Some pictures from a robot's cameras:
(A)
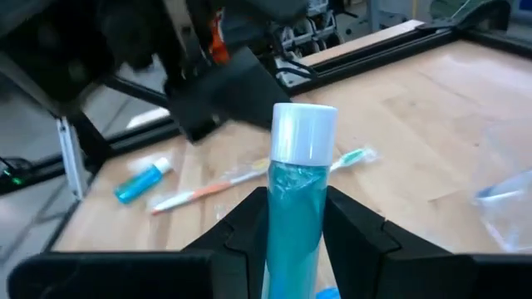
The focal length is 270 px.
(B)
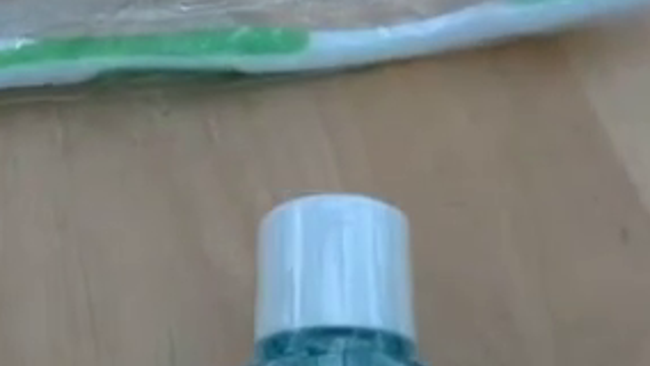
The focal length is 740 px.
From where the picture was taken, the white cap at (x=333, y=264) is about 95 millimeters away.
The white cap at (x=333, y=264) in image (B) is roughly 20 millimeters across.
